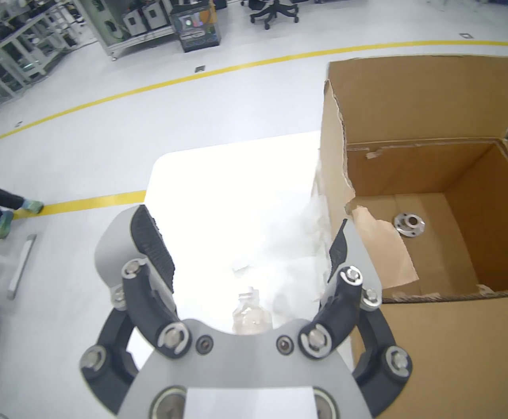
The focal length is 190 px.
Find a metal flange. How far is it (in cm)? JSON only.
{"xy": [408, 225], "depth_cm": 36.5}
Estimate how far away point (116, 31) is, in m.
2.316
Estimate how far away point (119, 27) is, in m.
2.287
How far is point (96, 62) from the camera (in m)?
2.670
